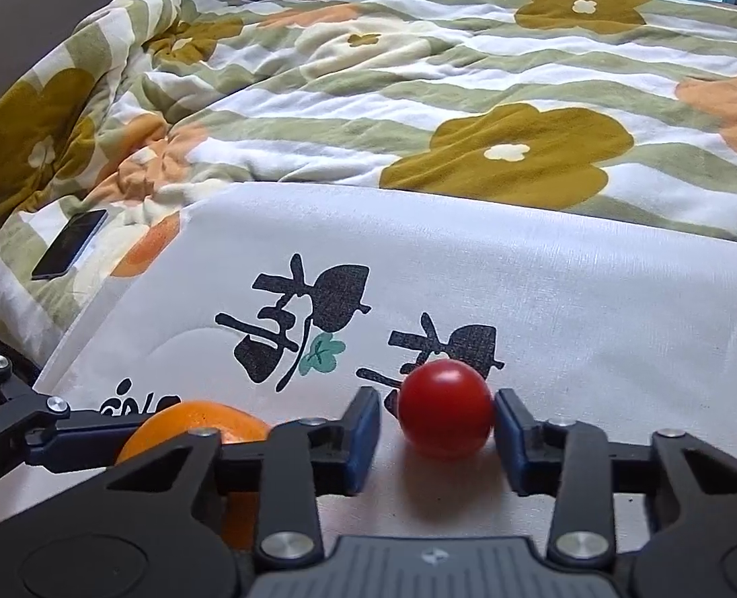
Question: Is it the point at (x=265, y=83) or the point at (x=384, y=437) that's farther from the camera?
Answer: The point at (x=265, y=83).

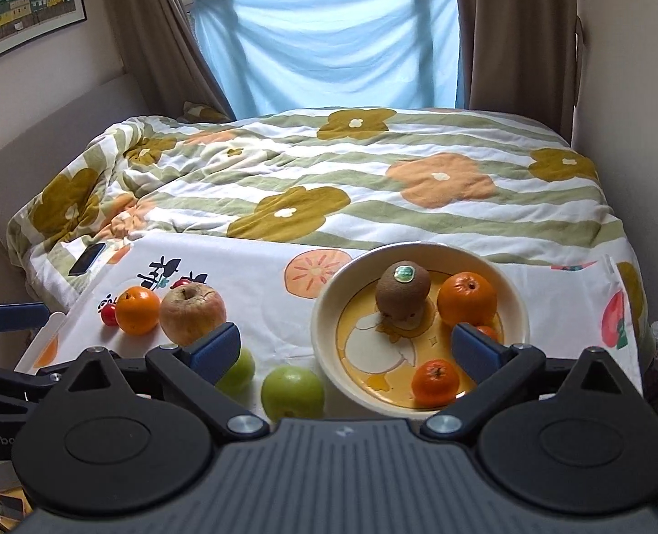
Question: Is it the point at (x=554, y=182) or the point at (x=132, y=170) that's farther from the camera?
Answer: The point at (x=132, y=170).

